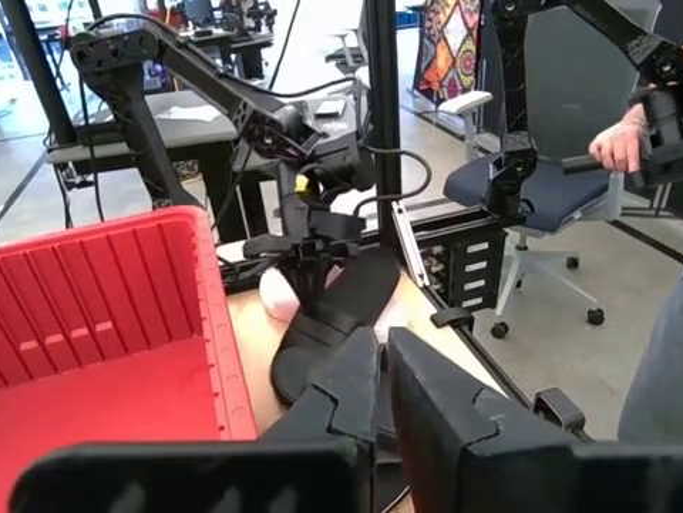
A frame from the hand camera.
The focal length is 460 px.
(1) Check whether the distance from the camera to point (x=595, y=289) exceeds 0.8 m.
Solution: Yes.
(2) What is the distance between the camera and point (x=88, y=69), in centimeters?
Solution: Around 57.7 cm.
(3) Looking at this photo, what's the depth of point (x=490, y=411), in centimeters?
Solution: I'd say 6.6 cm.
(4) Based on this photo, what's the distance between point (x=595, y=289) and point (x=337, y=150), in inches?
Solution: I'd say 73.8 in.
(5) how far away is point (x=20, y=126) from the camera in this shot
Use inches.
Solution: Roughly 198.8 in from the viewpoint.
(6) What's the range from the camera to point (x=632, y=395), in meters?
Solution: Looks like 0.953 m.
